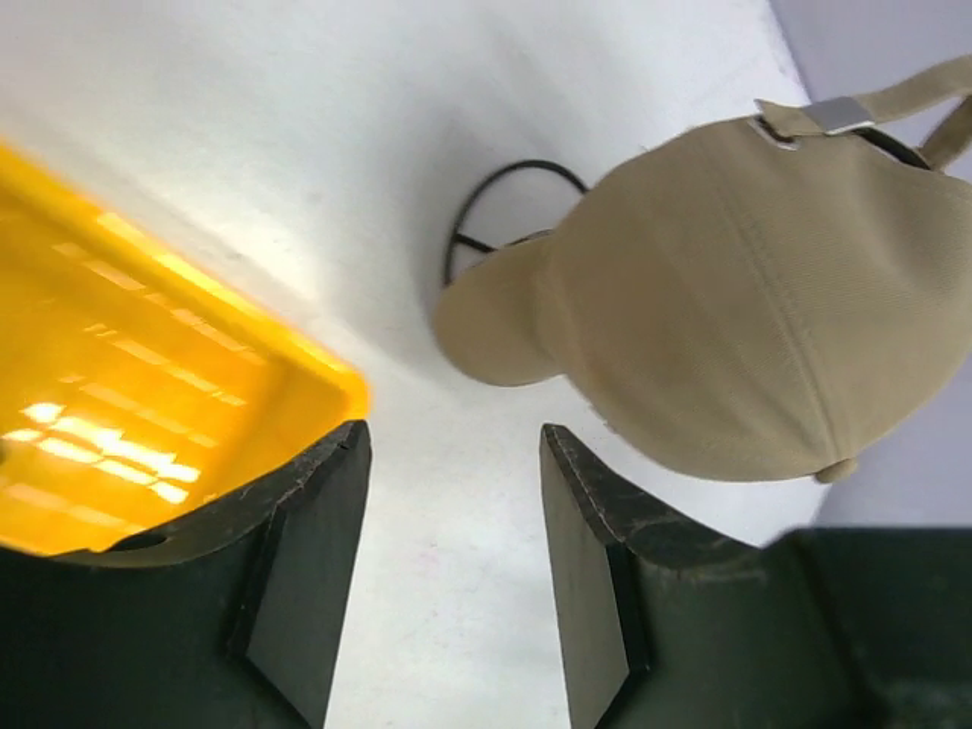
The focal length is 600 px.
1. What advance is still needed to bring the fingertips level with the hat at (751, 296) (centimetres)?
6.5 cm.
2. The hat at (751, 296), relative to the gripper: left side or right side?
Going by the photo, right.
